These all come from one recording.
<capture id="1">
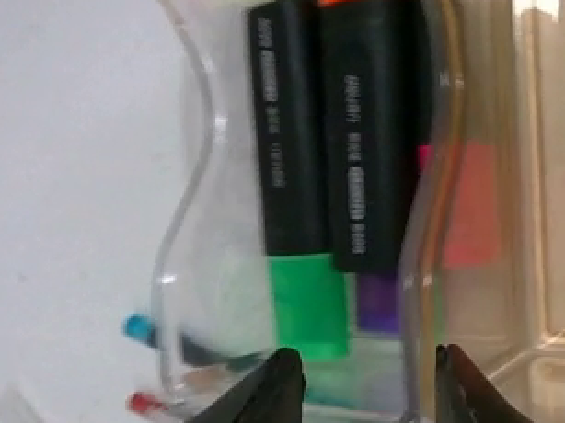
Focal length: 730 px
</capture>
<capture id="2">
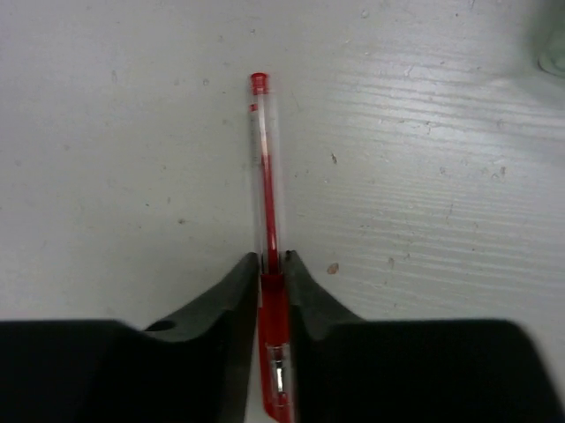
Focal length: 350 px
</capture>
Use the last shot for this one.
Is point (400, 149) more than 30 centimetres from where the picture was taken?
no
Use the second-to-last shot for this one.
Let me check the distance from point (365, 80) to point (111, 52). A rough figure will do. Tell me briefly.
Just about 14 centimetres.
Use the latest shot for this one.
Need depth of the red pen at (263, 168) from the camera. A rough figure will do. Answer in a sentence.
Its depth is about 15 centimetres.
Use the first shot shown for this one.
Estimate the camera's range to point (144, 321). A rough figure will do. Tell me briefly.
Estimated at 29 centimetres.
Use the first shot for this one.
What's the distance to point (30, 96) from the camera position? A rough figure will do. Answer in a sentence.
I'd say 32 centimetres.
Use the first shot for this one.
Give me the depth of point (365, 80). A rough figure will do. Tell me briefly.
Looks like 19 centimetres.
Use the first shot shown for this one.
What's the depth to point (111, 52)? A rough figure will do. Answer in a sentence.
It's 30 centimetres away.
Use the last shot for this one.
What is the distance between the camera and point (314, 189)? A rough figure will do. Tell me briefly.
Roughly 15 centimetres from the viewpoint.
